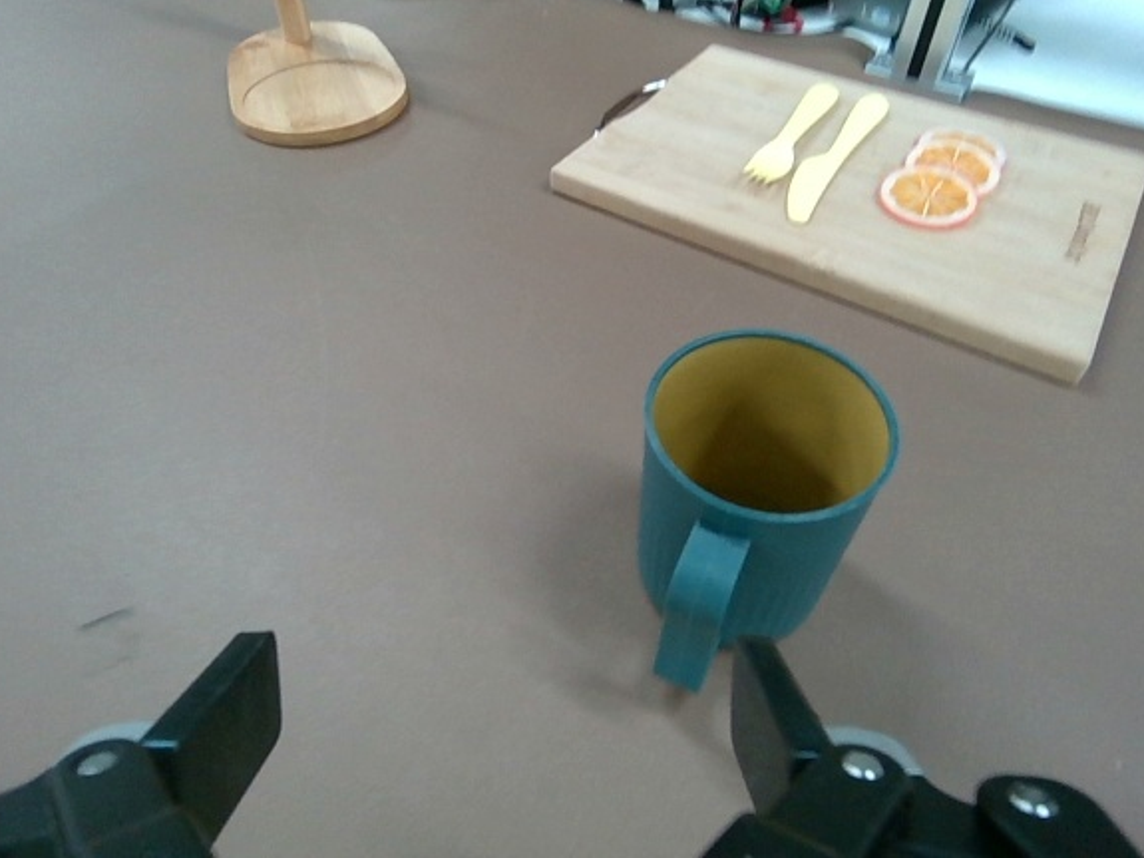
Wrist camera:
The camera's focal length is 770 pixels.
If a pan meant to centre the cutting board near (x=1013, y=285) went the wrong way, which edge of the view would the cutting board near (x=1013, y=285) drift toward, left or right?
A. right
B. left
A

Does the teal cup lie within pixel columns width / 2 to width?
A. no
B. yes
B

